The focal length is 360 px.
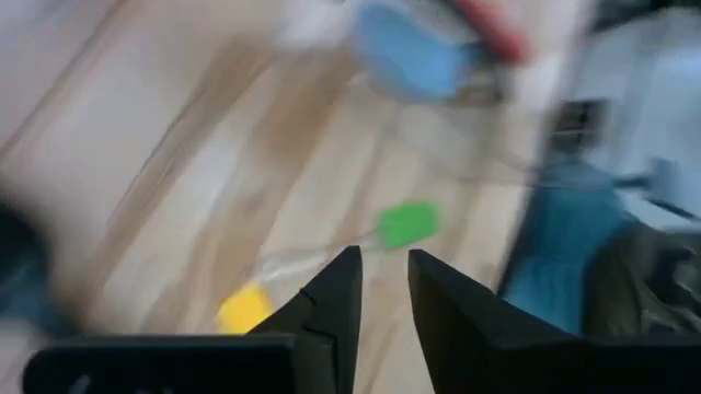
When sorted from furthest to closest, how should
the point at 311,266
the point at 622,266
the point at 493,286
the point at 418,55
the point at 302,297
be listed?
the point at 622,266
the point at 493,286
the point at 311,266
the point at 418,55
the point at 302,297

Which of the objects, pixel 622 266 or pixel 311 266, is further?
pixel 622 266

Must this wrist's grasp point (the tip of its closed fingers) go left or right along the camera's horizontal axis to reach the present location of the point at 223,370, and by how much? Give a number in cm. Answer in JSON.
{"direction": "left", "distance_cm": 2.3}

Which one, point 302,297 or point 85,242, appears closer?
point 302,297

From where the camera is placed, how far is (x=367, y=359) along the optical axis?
0.291 m

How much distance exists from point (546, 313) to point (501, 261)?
1.101 ft

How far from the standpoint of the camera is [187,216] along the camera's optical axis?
223mm

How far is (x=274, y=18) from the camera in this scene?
0.250m

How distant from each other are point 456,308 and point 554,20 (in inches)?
18.50

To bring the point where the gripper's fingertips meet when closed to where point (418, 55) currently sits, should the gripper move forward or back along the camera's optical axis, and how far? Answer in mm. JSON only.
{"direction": "forward", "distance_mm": 69}

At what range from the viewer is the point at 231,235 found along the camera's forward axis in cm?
23.7

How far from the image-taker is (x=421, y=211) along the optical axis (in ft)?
1.035

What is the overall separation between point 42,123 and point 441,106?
0.947ft

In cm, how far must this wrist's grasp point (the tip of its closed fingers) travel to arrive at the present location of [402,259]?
20.3

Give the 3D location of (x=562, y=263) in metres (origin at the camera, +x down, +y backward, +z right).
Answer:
(0.116, -0.652, 0.387)

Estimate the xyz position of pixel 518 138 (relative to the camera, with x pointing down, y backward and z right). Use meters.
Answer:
(-0.067, -0.383, 0.179)

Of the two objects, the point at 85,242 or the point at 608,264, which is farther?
the point at 608,264

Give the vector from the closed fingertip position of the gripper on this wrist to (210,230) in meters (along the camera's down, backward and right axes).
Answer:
(0.000, -0.121, -0.103)

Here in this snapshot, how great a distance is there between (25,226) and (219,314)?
4.53 inches

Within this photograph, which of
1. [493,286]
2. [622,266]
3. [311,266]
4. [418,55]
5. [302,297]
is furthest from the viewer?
[622,266]

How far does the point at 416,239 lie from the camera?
0.313 metres

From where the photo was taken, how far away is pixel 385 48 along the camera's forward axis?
0.155 m

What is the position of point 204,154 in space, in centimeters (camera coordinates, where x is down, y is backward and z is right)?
(-3.0, -22.8, -9.6)

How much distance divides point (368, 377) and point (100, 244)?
0.714ft

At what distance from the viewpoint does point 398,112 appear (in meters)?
0.303

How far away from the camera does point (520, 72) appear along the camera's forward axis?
15.13 inches

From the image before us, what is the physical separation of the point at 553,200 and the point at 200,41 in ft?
1.976
